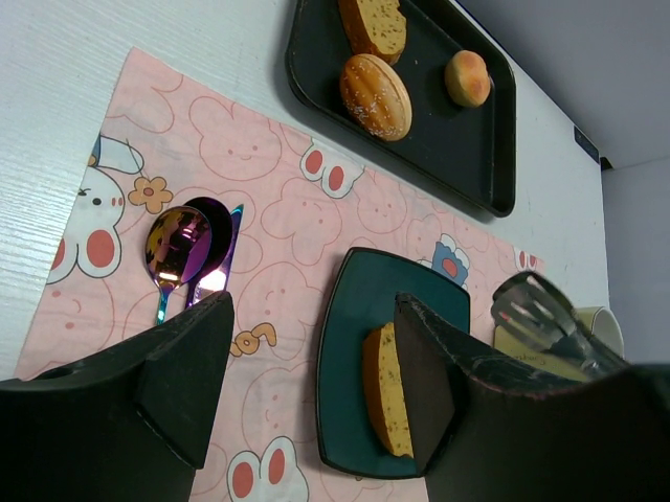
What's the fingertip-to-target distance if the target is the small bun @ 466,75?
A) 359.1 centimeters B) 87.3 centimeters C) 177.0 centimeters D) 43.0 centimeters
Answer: D
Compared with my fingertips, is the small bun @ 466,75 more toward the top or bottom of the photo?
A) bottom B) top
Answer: B
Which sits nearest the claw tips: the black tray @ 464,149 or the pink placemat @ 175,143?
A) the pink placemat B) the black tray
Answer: A
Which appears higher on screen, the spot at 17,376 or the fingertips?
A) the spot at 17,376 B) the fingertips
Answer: B
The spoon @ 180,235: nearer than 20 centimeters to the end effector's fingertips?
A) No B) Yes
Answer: B
